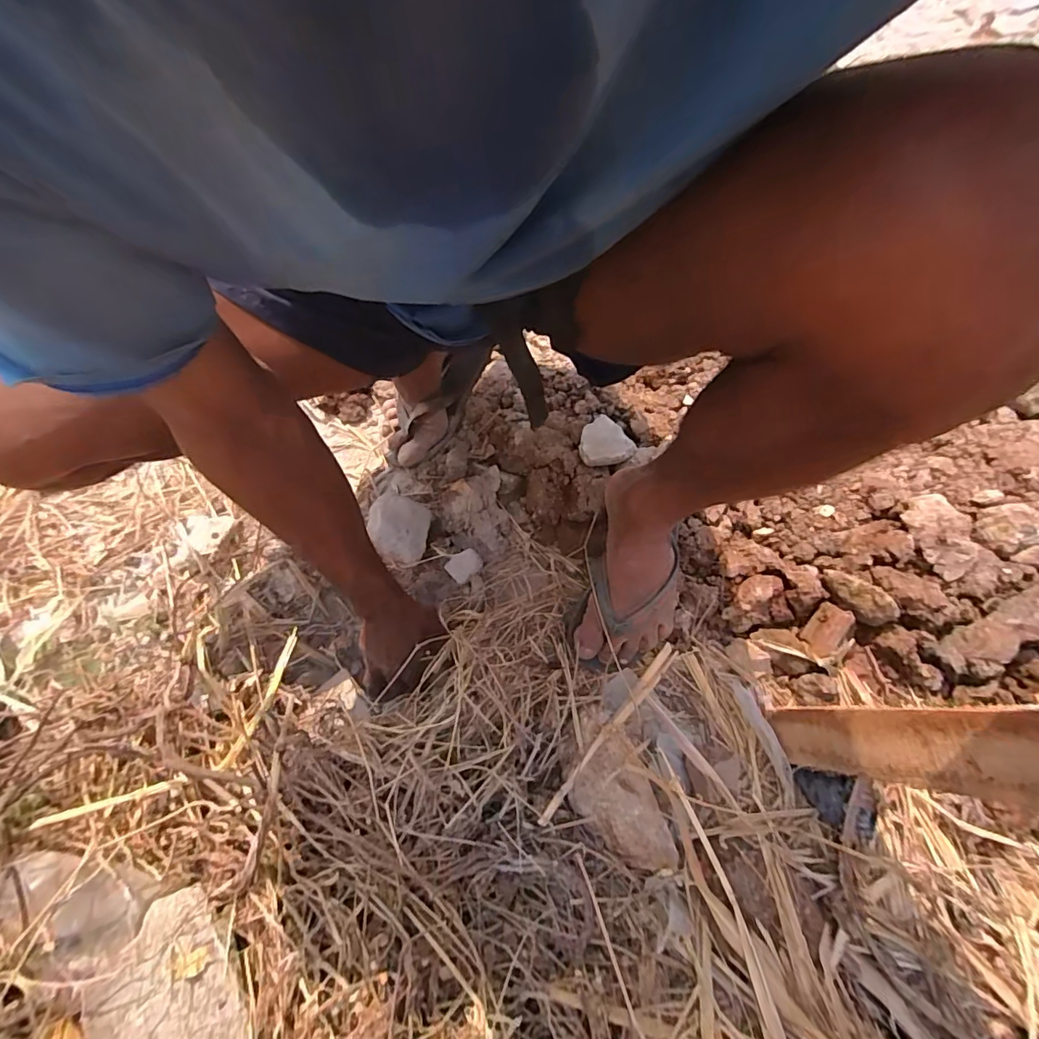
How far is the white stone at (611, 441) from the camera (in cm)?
65.5
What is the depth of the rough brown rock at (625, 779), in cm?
49.3
